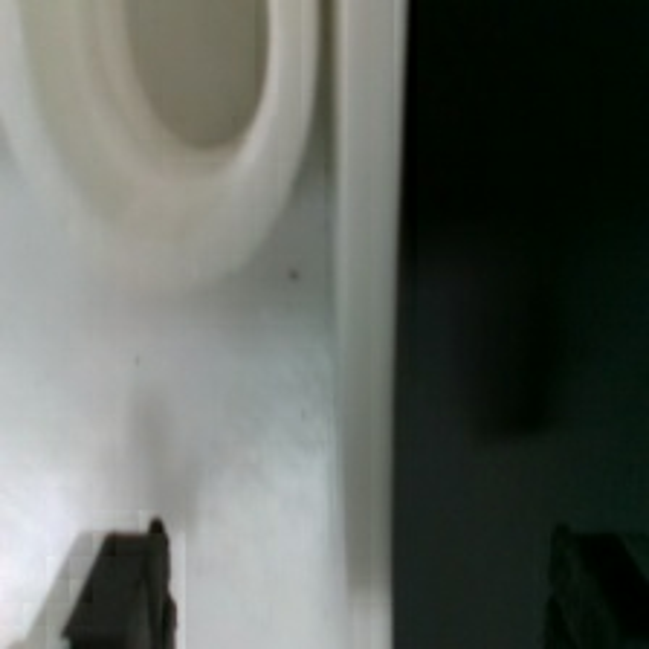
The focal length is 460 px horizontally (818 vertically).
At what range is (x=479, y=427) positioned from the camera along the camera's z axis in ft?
0.322

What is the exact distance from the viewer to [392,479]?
10.0cm

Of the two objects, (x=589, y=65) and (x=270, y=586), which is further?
(x=270, y=586)

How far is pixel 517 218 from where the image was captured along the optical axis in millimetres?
88

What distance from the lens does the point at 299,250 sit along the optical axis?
0.283ft

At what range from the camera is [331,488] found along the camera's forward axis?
99mm

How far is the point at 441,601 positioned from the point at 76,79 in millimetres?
96

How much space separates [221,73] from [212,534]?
54 millimetres

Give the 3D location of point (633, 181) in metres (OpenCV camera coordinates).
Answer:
(0.058, -0.015, 0.088)

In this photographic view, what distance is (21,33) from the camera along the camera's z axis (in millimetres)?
69

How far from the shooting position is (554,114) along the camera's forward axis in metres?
0.084

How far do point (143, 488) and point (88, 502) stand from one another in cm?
1.1

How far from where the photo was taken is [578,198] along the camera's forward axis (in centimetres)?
8.8

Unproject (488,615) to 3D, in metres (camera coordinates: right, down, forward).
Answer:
(0.038, 0.040, 0.110)

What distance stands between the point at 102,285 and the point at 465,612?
3.51 inches

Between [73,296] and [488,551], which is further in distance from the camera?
[488,551]

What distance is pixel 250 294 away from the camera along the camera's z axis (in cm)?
8.7

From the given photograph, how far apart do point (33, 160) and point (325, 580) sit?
0.240 ft

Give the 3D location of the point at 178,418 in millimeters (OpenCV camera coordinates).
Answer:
(-31, 11, 93)

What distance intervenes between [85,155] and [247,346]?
0.109ft
